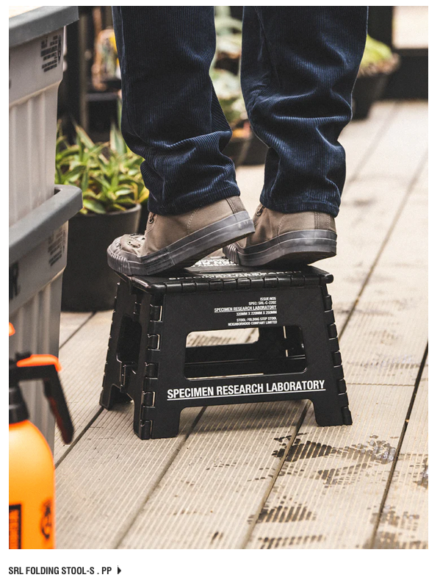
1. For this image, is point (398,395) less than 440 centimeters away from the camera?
yes
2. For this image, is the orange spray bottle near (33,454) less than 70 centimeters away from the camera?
no
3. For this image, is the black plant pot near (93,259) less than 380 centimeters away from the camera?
yes
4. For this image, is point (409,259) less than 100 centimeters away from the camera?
no
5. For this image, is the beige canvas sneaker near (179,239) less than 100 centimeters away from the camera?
no
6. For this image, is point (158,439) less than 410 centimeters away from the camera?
yes
